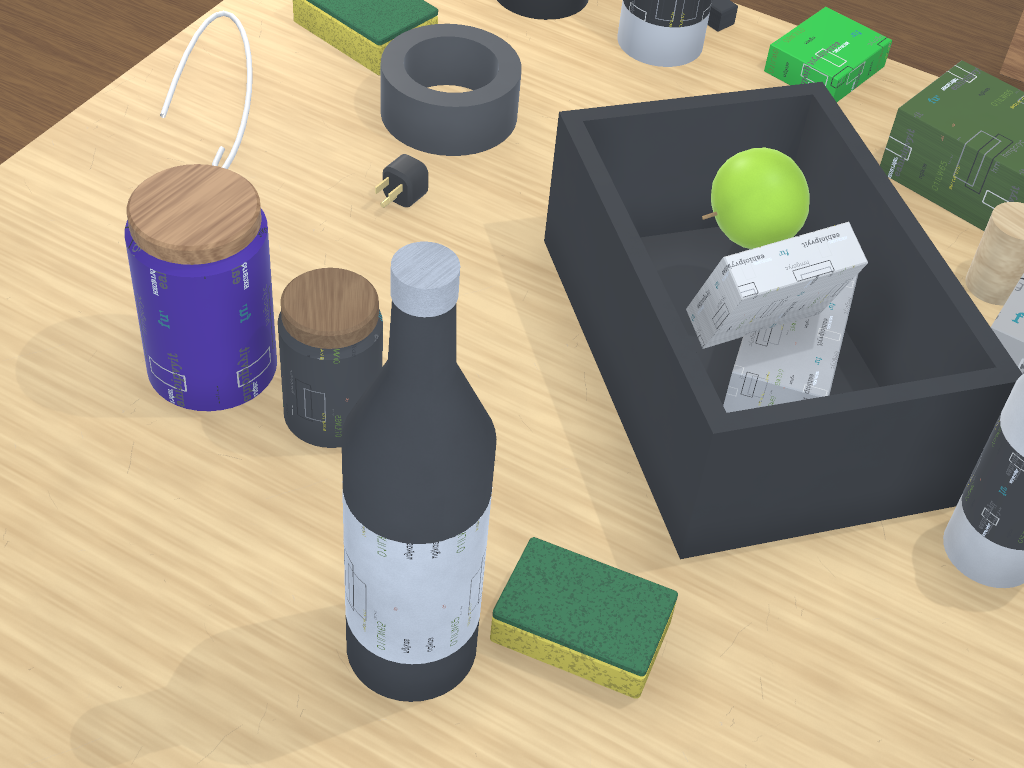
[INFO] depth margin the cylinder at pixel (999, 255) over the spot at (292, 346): 17.2 centimetres.
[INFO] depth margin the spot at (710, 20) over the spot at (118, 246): 24.1 centimetres.
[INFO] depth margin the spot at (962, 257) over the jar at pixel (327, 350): 24.0 centimetres.
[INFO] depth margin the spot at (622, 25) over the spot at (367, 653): 46.0 centimetres.
